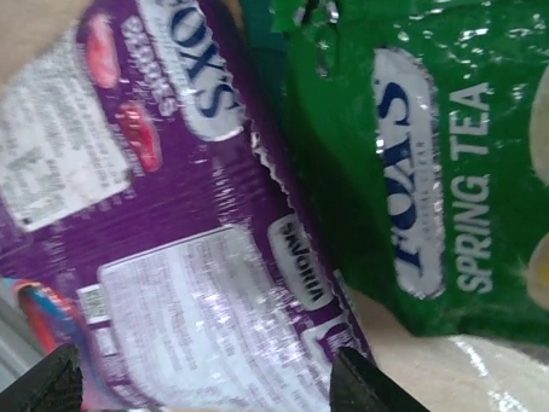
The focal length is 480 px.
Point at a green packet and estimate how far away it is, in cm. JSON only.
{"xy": [439, 122], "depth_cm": 6.5}
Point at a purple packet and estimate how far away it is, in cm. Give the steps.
Location: (127, 167)
Opposite edges: (69, 28), (224, 409)
Size in the image = sqrt((224 - 69)**2 + (409 - 28)**2) = 411 px
True size ~ 11.1 cm
Depth = focal length * true size / size in the image = 480 * 11.1 / 411 = 13.0 cm
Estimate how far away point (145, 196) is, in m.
0.123
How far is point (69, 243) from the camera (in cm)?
14.8
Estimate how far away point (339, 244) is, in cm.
10.2
